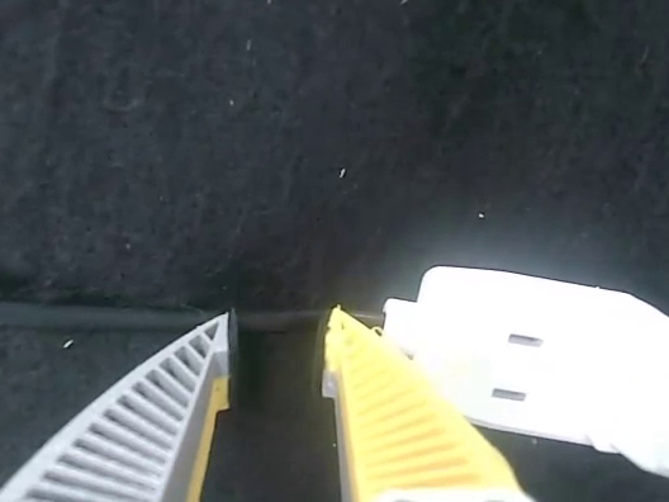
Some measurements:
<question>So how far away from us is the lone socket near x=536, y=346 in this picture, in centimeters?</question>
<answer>around 12.0 centimeters</answer>
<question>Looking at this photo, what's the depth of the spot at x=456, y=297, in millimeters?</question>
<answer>around 123 millimeters</answer>
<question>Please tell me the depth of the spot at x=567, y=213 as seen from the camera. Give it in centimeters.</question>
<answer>around 13.1 centimeters</answer>
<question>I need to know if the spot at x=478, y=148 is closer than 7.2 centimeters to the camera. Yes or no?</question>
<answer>no</answer>
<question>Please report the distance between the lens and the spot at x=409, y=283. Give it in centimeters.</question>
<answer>around 12.5 centimeters</answer>
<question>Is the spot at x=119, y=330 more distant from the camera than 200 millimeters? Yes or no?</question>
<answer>no</answer>
